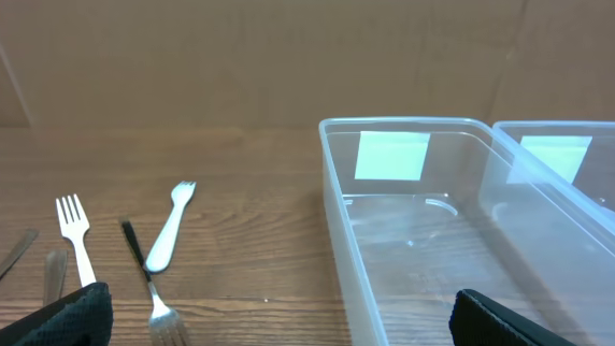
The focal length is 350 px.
What width must the gripper clear to close on the white label at pixel (392, 154), in cm?
8.2
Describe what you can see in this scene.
Several pieces of cutlery, including forks, lie on the left side of a brown wooden surface. On the right are two clear plastic bins, each with a pale sticky note or label on it. Two black gripper fingertips show at the bottom edge, and a plain brown backdrop fills the top.
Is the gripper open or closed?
The gripper is open, with its two fingers wide apart.
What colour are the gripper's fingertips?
Black
